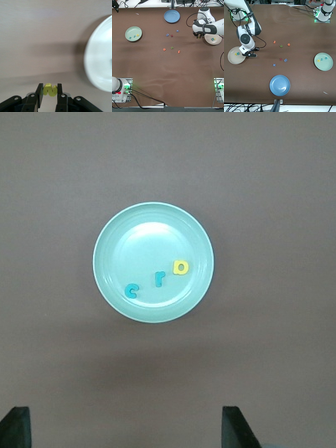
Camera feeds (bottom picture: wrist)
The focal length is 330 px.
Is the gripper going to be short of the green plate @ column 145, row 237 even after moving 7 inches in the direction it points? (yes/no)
Yes
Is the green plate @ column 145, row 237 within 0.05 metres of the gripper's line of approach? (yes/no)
No
